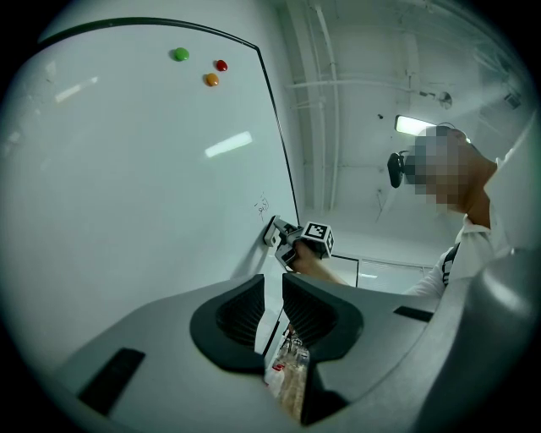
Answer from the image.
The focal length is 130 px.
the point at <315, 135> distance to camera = 176.1 centimeters.
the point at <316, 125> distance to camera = 163.4 centimeters.
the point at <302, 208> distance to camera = 273.0 centimeters.
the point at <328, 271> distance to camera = 27.5 centimeters.
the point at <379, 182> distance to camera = 202.6 centimeters.
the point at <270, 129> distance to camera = 39.5 centimeters.
